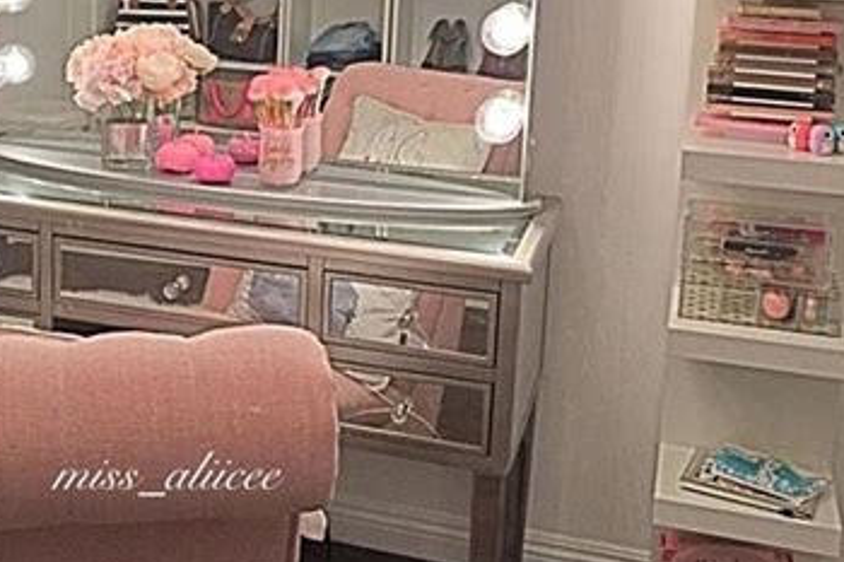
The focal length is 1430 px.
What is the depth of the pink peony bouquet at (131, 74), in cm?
291.2
